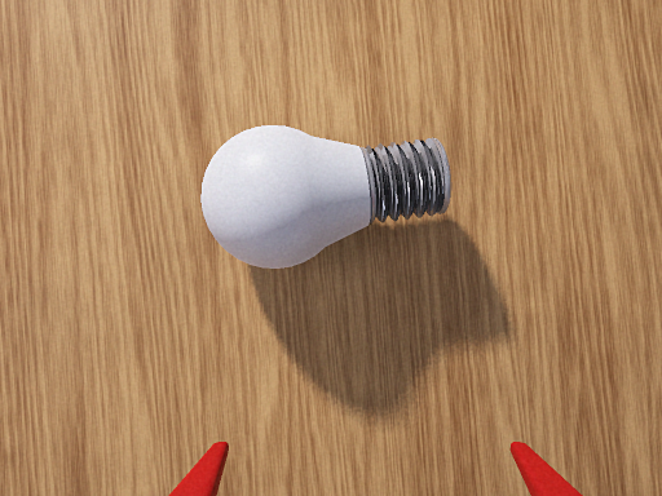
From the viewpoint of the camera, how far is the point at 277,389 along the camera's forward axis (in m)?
0.198

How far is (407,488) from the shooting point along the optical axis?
201mm

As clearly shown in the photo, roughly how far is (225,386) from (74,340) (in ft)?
0.178

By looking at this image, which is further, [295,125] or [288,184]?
[295,125]

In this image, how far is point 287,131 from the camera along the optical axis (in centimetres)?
16.7

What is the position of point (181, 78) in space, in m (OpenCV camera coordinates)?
(-0.053, -0.061, 0.200)

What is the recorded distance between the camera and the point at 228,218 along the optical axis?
16.0cm

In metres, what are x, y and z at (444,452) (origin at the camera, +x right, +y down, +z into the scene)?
(0.041, 0.074, 0.202)

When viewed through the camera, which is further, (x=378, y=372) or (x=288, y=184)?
(x=378, y=372)

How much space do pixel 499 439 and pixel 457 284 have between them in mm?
59

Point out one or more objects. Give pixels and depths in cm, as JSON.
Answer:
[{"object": "bulb", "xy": [314, 191], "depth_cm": 16.0}]

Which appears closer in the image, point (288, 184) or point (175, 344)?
point (288, 184)

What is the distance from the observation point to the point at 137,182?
0.647ft

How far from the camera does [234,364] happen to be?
19.7 cm

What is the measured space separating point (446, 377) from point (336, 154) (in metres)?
0.093

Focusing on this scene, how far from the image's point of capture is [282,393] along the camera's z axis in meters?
0.198

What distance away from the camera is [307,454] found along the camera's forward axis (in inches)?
7.80

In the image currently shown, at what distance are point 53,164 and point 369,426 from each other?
0.474 feet
